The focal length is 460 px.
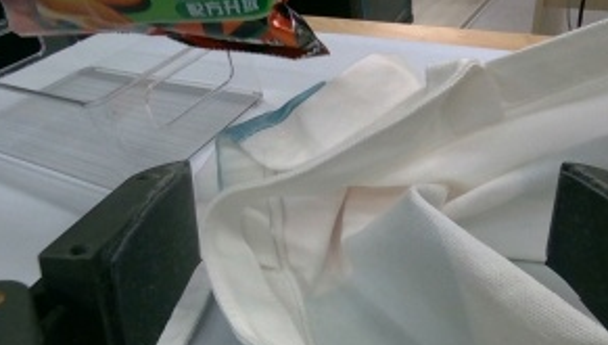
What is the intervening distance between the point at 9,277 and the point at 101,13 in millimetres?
179

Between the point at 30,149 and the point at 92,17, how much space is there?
9.85 inches

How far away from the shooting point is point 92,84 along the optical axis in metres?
0.51

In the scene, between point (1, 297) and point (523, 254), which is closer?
point (1, 297)

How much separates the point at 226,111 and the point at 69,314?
349 millimetres

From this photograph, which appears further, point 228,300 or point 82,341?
point 228,300

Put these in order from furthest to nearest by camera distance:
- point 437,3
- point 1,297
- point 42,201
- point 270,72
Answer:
1. point 437,3
2. point 270,72
3. point 42,201
4. point 1,297

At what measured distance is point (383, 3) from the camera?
190.4 cm

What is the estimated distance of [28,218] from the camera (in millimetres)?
335

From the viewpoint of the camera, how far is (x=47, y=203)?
345 mm

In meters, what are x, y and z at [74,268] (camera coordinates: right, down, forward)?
(-0.033, 0.014, 0.068)

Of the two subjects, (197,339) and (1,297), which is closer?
(1,297)

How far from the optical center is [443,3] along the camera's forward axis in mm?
2520

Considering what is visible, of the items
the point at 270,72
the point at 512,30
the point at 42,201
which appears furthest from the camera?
the point at 512,30

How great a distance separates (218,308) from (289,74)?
27.4 centimetres

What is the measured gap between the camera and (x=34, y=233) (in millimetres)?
320

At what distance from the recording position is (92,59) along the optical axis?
575mm

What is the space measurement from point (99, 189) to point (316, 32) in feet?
1.10

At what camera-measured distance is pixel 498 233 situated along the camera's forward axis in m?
0.20

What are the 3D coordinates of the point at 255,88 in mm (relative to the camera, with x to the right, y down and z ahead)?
(-43, -78, 431)

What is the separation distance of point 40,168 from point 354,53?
0.30 m

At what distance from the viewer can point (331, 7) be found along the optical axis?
1.58 meters

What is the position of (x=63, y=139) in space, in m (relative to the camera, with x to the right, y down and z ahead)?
(-0.207, -0.029, 0.415)
